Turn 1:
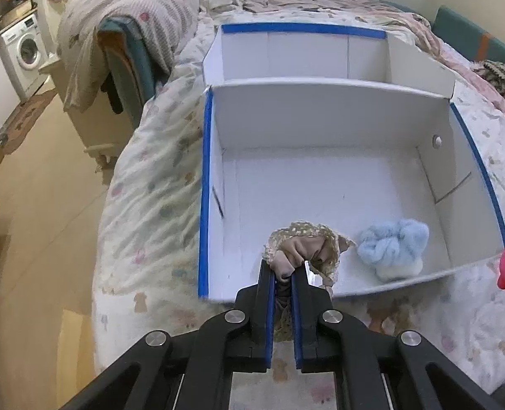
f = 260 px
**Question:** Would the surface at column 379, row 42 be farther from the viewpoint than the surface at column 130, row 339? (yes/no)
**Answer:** yes

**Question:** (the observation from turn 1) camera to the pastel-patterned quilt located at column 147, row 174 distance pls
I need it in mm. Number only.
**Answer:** 368

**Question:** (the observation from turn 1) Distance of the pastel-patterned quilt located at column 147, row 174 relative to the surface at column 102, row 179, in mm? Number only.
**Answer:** 846

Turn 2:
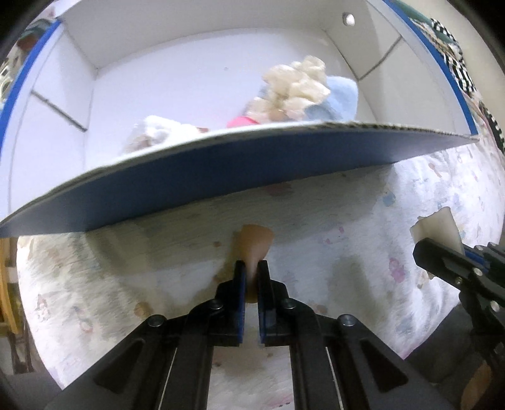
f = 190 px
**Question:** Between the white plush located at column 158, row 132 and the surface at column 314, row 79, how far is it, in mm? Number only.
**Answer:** 112

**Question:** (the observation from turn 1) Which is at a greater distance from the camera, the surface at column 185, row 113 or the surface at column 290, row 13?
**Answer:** surface at column 290, row 13

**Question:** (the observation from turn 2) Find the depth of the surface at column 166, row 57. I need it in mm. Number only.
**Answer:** 151

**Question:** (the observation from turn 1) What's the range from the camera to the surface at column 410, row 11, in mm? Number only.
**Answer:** 1117

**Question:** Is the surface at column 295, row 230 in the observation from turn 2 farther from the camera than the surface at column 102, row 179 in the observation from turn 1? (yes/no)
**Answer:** no

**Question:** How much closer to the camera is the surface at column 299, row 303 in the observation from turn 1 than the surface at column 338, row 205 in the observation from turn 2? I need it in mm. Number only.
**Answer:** 68

